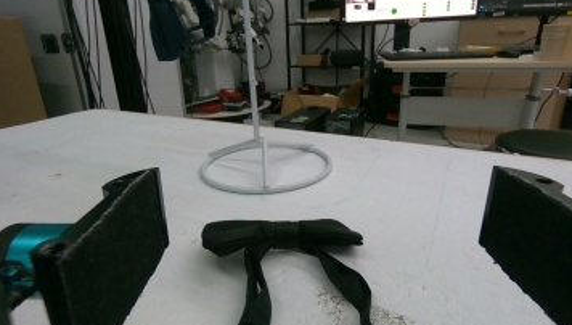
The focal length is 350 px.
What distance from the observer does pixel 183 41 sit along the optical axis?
0.32 metres

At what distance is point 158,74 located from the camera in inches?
94.14

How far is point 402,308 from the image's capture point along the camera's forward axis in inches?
6.96

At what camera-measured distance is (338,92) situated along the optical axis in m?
2.84

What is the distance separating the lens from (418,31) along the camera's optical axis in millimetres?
2891

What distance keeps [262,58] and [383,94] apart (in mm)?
1331

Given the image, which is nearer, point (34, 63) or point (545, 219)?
point (545, 219)

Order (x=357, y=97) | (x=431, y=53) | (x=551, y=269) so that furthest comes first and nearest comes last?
(x=357, y=97) → (x=431, y=53) → (x=551, y=269)

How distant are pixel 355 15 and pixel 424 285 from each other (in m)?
1.66

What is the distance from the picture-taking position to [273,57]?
3470 millimetres

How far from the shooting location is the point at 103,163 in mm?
402

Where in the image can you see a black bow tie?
(283, 235)

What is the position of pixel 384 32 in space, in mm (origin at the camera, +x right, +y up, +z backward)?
(844, 1106, -2995)

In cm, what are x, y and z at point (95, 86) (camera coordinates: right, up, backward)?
(-100.0, 40.1, -183.2)

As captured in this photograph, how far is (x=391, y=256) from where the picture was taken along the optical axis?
21.7 centimetres

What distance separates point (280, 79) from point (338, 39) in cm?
68.2

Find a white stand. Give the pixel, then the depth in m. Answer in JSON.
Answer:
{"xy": [265, 168], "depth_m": 0.323}

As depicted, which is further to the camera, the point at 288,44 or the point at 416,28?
the point at 288,44

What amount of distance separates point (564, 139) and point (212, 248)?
1.29 m
